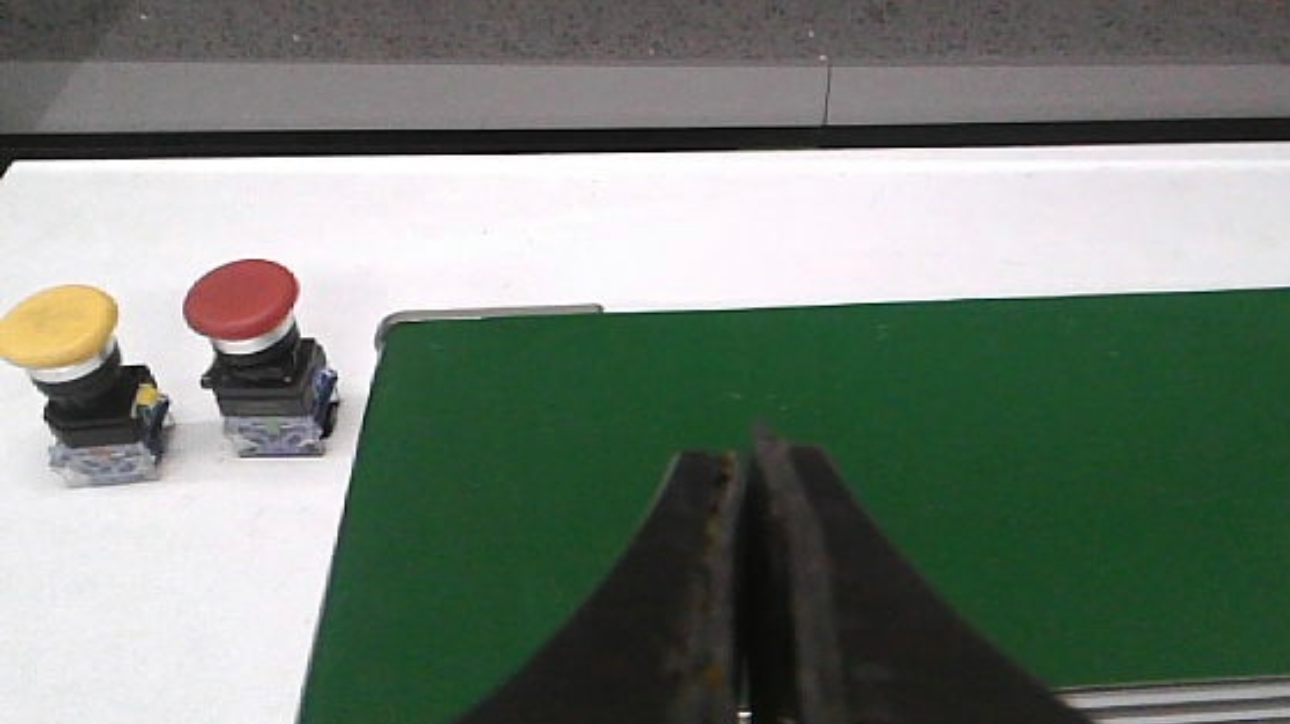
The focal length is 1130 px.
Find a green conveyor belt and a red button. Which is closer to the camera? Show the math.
Green conveyor belt: at (1219, 482), depth ≈ 35.8 cm
Red button: at (239, 301), depth ≈ 40.5 cm
Comparison: 35.8 < 40.5
Closer to the camera: green conveyor belt
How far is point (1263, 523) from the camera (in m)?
0.35
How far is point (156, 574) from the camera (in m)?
0.41
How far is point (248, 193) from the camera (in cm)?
56.4
